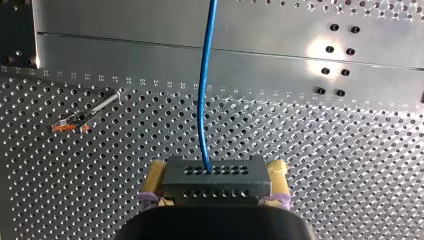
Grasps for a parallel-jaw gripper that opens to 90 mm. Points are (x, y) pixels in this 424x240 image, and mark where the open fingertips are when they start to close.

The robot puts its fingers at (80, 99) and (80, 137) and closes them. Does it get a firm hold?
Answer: Yes

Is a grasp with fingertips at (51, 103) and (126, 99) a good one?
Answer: No

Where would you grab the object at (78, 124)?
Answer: [[78, 106], [80, 131]]

